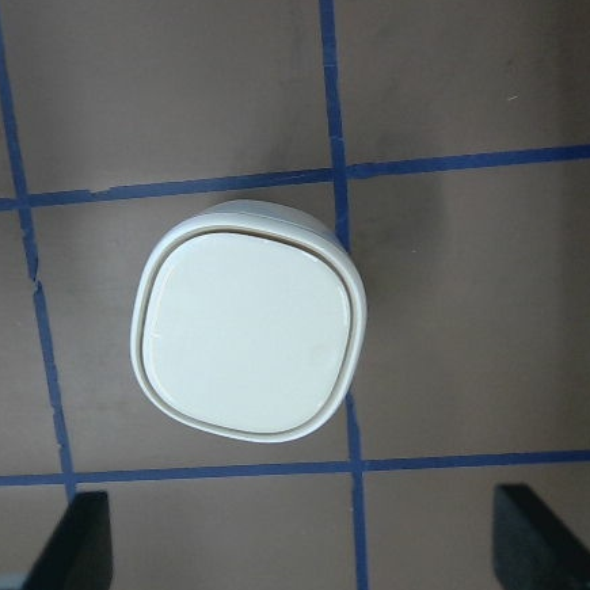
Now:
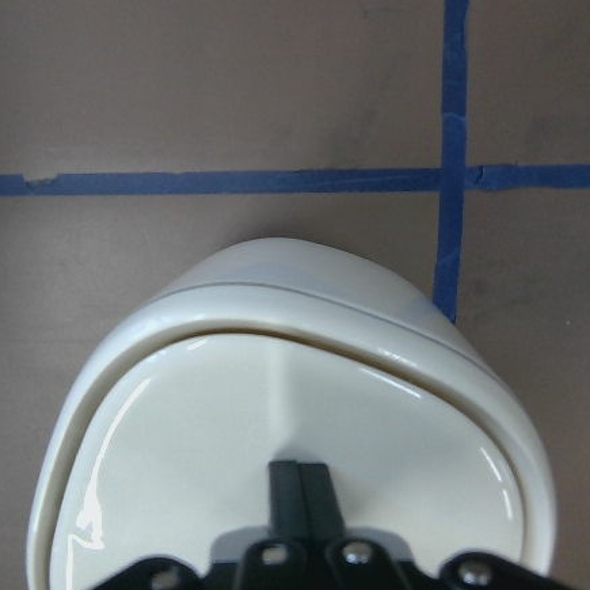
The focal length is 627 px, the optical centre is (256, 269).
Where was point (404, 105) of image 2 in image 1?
[308, 133]
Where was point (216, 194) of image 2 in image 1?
[205, 192]
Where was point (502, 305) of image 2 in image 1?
[375, 244]
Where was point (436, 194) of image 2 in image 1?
[331, 183]
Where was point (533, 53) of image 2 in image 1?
[376, 100]
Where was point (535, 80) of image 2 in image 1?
[378, 115]
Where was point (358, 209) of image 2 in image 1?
[288, 195]
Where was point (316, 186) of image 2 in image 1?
[262, 183]
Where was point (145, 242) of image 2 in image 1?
[165, 224]
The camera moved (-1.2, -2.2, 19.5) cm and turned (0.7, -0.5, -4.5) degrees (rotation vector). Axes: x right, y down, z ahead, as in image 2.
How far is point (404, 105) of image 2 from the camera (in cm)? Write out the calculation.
Match in image 1: (308, 133)
Lens distortion: small
Without the rotation = (308, 133) rotated by (-0.7, 0.5, 4.5) degrees = (324, 146)
Disparity in x = 324 − 404 = -80 px
Pixels from centre = 324 − 256 = 68 px
Depth = (focal length × move right − pixels from centre × move ahead) / disparity = (627 × (-1.2) − 68 × 19.5) / (-80) = (-752.4 − 1326) / (-80) = -2078.4 / (-80) = 26.0 cm
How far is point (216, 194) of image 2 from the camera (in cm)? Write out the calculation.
Match in image 1: (205, 192)
Lens distortion: small
Without the rotation = (205, 192) rotated by (-0.7, 0.5, 4.5) degrees = (216, 196)
Disparity in y = 196 − 194 = 2 px, too small to triangulate
Estimated depth ≈ 27.3 cm
